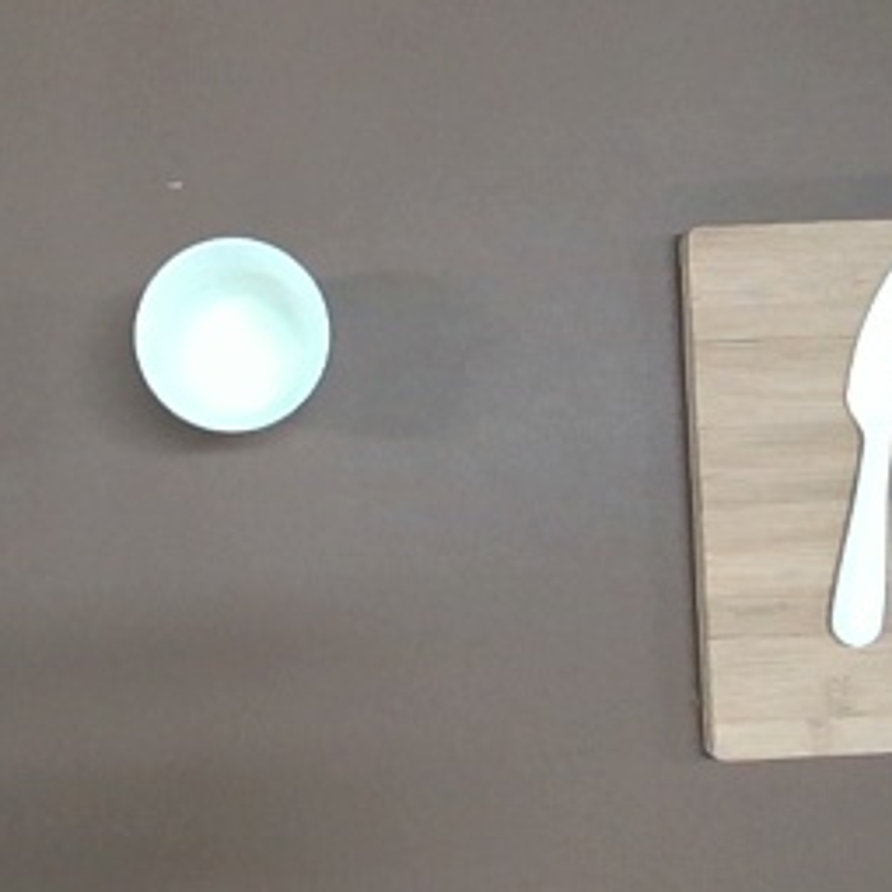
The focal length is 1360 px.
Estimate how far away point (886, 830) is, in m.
0.611
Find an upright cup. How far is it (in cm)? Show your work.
Location: (225, 334)
Edges: (134, 335), (330, 335)
Span in pixels = 330 - 134 = 196 px
True span ≈ 7.7 cm
Distance from the camera = focal length × true span / span in pixels = 1360 × 7.7 / 196 = 53.4 cm
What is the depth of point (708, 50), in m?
0.620
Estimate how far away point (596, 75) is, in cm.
61.9
